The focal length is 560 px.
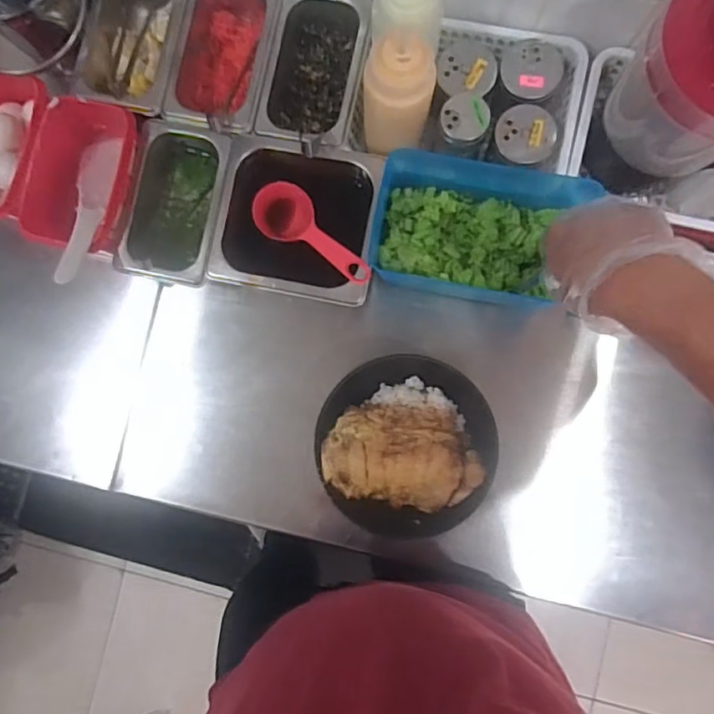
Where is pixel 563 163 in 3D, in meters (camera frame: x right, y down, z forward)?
(0.217, -0.205, 0.602)

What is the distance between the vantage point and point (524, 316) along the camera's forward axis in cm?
89.4

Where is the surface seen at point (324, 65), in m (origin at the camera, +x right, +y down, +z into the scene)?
(-0.038, -0.342, 0.661)

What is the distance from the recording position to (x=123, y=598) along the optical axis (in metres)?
1.43

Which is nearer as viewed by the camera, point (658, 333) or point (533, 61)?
point (658, 333)

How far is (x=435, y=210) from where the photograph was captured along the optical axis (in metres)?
0.62

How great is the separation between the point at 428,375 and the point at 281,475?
20.9cm

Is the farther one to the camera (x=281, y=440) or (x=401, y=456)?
(x=281, y=440)

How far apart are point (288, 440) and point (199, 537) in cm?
94.1

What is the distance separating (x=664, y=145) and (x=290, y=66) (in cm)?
40.9

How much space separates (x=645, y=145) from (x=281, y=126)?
384 millimetres

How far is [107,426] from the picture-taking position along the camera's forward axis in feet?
2.23

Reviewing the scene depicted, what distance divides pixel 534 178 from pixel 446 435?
281mm

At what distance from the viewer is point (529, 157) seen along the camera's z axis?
0.58 metres

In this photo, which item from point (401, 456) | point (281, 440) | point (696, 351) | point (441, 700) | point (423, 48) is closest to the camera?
point (441, 700)

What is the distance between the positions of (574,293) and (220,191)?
378 mm

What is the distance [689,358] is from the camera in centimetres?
36.0

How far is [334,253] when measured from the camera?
59.7 centimetres

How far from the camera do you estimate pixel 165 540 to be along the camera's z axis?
1455 mm

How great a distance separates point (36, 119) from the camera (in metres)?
0.59

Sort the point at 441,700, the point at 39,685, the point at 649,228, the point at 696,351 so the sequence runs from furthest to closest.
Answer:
the point at 39,685 → the point at 649,228 → the point at 696,351 → the point at 441,700

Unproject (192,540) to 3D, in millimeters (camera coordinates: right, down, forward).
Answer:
(-429, 477, 1461)

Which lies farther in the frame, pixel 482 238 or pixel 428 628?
pixel 482 238
